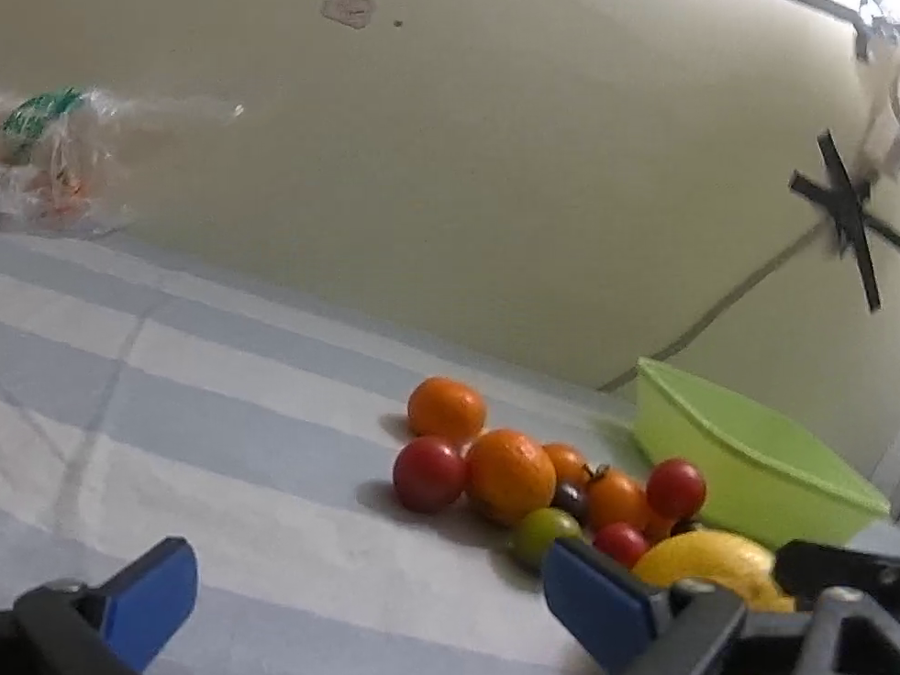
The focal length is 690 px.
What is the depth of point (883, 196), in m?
0.547
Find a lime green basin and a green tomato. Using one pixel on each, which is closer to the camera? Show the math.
Lime green basin: pixel (779, 486), depth: about 35.0 cm
Green tomato: pixel (545, 519), depth: about 26.7 cm
Depths: 26.7 < 35.0
Closer to the camera: green tomato
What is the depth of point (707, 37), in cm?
48.0
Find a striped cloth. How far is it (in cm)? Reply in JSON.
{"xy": [5, 415], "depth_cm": 23.4}
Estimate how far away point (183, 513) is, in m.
0.230
